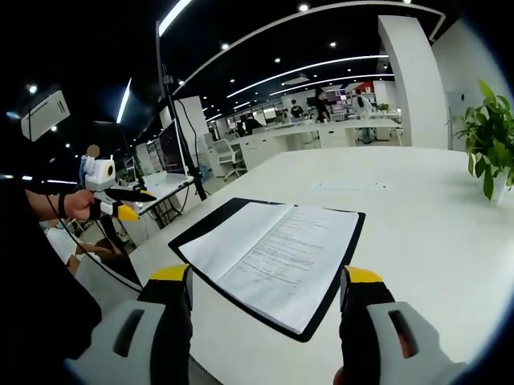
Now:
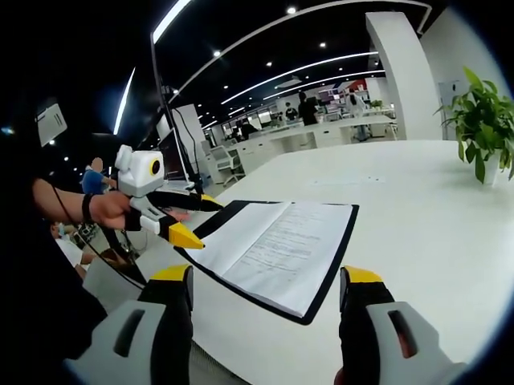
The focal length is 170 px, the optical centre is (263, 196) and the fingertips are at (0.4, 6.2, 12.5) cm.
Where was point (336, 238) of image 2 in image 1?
[340, 249]
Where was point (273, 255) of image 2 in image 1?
[272, 263]
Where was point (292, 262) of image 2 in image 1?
[293, 273]
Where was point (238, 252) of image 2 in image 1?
[234, 256]
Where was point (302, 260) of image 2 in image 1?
[303, 271]
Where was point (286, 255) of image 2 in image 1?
[286, 264]
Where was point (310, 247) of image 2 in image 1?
[312, 257]
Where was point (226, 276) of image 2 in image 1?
[220, 282]
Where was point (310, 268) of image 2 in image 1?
[312, 281]
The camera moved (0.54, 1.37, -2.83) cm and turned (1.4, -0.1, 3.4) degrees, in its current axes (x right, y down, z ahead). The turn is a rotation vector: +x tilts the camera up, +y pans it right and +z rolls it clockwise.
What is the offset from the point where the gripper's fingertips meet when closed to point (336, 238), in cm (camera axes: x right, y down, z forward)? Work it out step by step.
Same point in image 1: (340, 249)
Lens distortion: too large to triangulate
Estimated depth: about 31.4 cm
Right of the camera: about 14.6 cm
Down from the camera: about 8.6 cm
Offset = (right, down, depth) - fingertips = (14.6, 8.6, 31.4) - (0.4, 6.2, 12.5) = (14.2, 2.4, 18.9) cm
Between the fingers? no
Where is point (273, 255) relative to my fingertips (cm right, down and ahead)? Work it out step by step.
Same point in image 1: (272, 263)
Lens distortion: too large to triangulate
Estimated depth: about 33.0 cm
Right of the camera: about 2.0 cm
Down from the camera: about 12.0 cm
Offset = (right, down, depth) - fingertips = (2.0, 12.0, 33.0) - (0.4, 6.2, 12.5) = (1.6, 5.8, 20.5) cm
Between the fingers? no
